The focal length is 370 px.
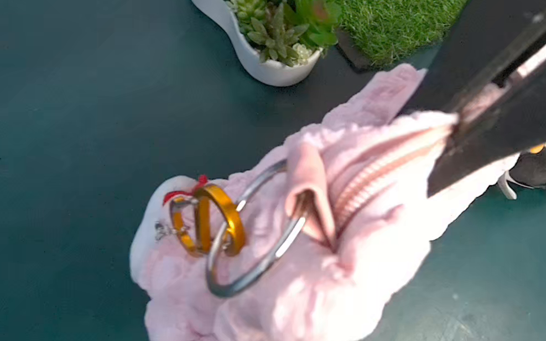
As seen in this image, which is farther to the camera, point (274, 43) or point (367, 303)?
point (274, 43)

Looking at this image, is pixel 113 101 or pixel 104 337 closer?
pixel 104 337

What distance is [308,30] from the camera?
304 mm

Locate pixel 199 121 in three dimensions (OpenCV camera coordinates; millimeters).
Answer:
(-61, -38, 325)

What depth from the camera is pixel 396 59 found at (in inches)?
14.64

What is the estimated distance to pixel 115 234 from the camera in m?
0.288

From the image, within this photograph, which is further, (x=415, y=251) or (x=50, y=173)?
(x=50, y=173)

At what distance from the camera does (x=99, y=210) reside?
0.959ft

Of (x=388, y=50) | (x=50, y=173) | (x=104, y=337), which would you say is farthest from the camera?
(x=388, y=50)

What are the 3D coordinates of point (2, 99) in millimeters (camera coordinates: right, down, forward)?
(-209, -52, 310)

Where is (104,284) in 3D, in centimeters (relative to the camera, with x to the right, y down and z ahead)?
(-11.9, 7.7, 27.7)

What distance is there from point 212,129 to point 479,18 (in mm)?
266

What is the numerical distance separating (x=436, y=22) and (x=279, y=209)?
1.244 feet

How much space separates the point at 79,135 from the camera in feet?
1.012

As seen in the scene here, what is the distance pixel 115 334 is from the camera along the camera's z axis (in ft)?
0.879

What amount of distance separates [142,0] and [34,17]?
0.290 ft

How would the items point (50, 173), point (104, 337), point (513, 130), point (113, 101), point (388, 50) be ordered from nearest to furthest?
1. point (513, 130)
2. point (104, 337)
3. point (50, 173)
4. point (113, 101)
5. point (388, 50)

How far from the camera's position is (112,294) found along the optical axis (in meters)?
0.276

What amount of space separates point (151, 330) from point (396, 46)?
33.6 centimetres

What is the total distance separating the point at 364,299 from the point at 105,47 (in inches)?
12.82

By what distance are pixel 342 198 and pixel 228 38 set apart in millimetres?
298

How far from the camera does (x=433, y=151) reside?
8.5 cm

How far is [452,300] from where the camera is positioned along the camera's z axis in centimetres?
30.5
